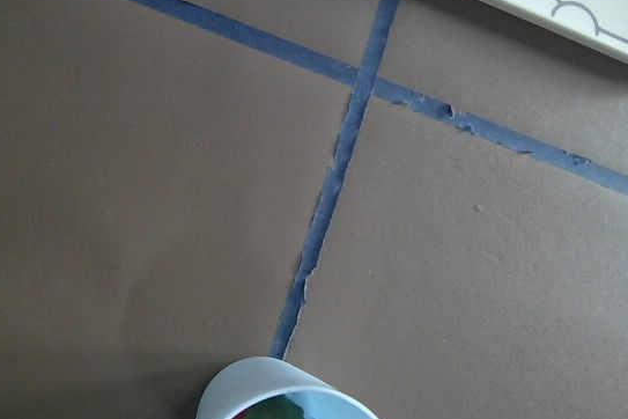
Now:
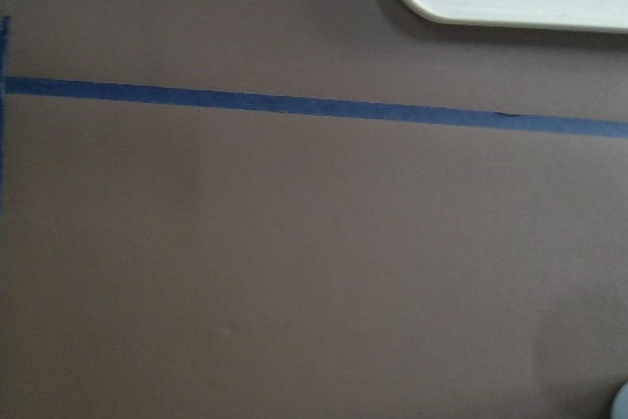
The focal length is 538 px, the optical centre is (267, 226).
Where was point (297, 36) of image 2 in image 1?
out of view
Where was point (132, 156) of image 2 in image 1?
out of view
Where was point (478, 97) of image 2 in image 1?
out of view
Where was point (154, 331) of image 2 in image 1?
out of view
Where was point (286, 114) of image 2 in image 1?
out of view
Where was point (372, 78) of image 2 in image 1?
out of view
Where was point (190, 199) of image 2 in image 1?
out of view
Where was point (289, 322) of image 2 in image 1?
out of view
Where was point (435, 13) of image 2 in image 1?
out of view
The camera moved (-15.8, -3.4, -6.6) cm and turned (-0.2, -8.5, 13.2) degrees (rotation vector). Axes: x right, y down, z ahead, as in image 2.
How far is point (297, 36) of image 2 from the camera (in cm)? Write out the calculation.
Same point in image 1: out of view, so can't triangulate
Depth by eye ≈ 31.9 cm
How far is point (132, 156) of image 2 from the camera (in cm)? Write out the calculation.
Same point in image 1: out of view, so can't triangulate
Depth by eye ≈ 31.4 cm
